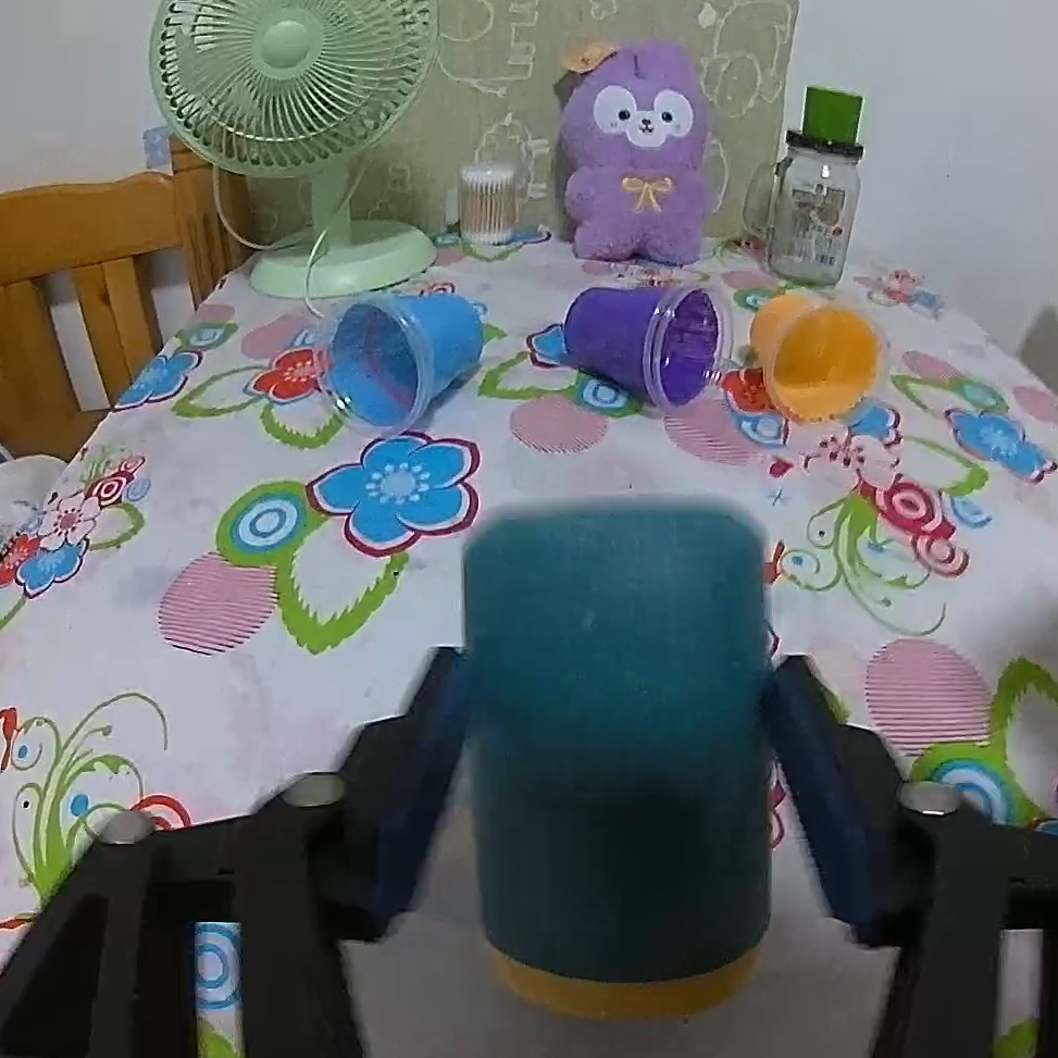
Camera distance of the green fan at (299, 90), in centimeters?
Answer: Approximately 36.9 cm.
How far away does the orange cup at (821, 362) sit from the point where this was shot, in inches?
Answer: Approximately 15.9 in.
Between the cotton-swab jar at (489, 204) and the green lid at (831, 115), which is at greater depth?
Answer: The cotton-swab jar.
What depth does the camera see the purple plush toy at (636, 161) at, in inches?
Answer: Approximately 21.6 in.
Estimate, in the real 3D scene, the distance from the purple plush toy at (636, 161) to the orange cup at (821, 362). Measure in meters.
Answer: Approximately 0.281 m.
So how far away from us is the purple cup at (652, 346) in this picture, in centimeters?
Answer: Approximately 34.6 cm.
